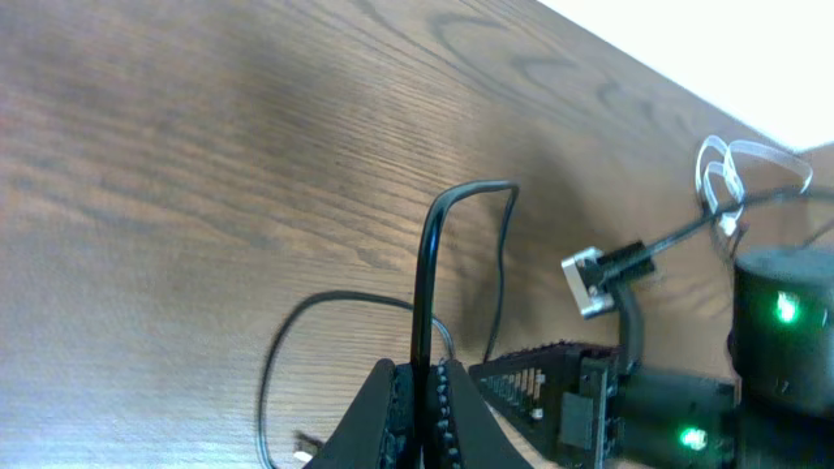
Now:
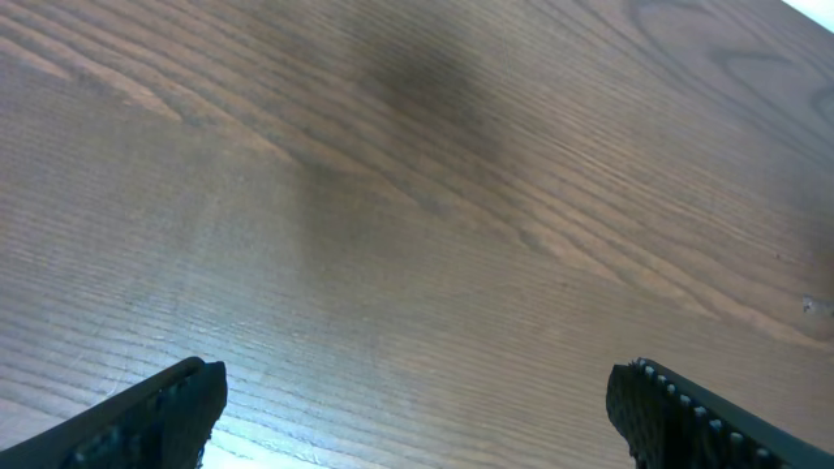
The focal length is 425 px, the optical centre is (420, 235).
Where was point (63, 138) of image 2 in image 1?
out of view
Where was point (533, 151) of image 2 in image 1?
[360, 171]
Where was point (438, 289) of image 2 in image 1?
[282, 323]
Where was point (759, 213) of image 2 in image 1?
[571, 196]
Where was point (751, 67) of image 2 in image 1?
[546, 71]
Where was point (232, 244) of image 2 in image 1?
[24, 324]
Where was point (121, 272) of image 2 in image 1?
out of view
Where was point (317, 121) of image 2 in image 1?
[115, 173]
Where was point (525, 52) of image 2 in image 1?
[339, 77]
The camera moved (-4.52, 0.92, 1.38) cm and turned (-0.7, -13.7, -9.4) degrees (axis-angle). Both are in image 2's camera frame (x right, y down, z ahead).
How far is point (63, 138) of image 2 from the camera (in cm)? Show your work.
Match in image 1: out of view, so can't triangulate
Depth ≈ 24.2 cm
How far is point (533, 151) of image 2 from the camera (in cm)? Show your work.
Match in image 1: (360, 171)
Lens distortion: small
With the camera's turn undone = (360, 171) rotated by (0.7, 13.7, 9.4) degrees = (473, 165)
Disparity in x = 473 − 533 = -60 px
Pixels from centre = 473 − 420 = 53 px
Depth = (focal length × move right − pixels from centre × move ahead) ÷ disparity = (425 × (-4.52) − 53 × 1.38) ÷ (-60) = (-1921 − 73.14) ÷ (-60) = -1994.14 ÷ (-60) = 33.2 cm
